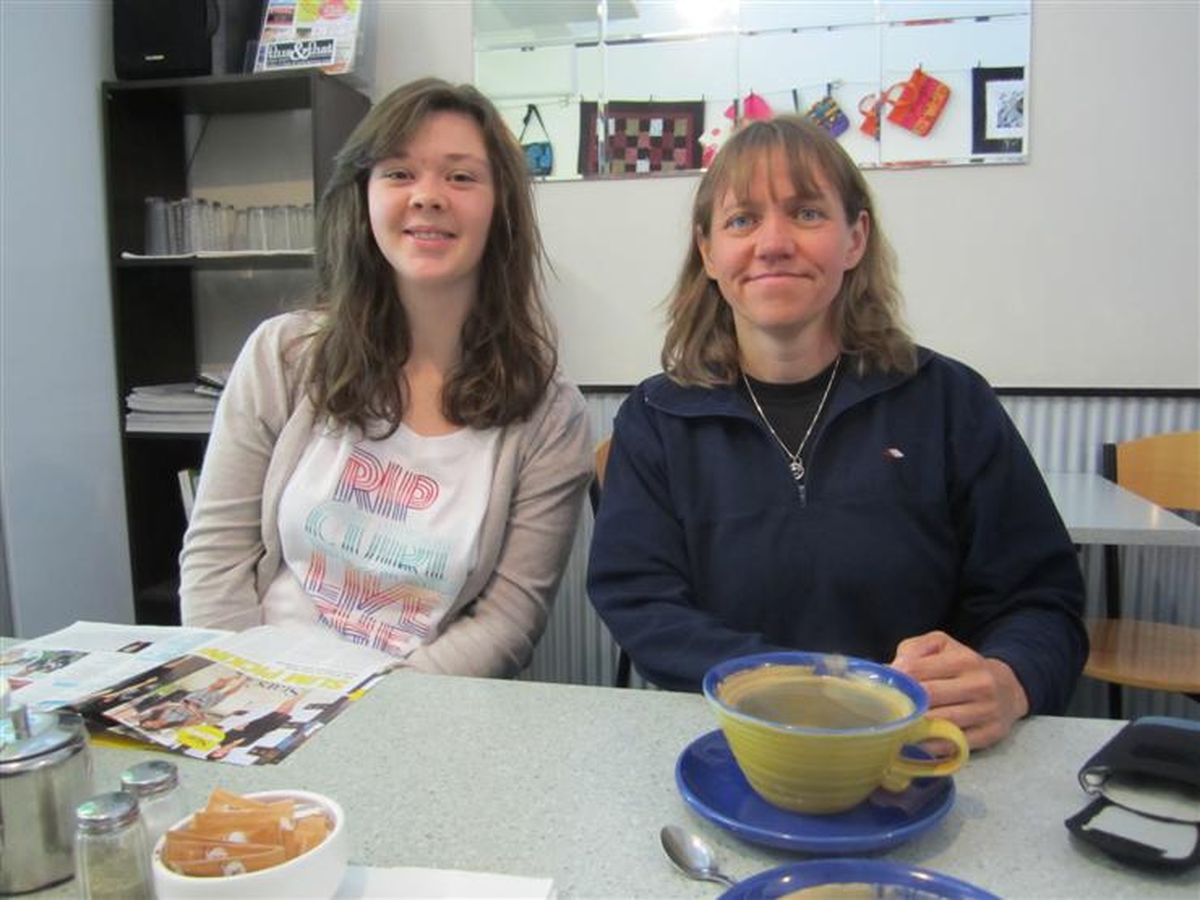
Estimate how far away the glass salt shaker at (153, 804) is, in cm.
58.1
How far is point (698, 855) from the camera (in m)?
0.589
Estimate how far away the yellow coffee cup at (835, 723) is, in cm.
61.9
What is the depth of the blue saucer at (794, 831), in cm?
61.4
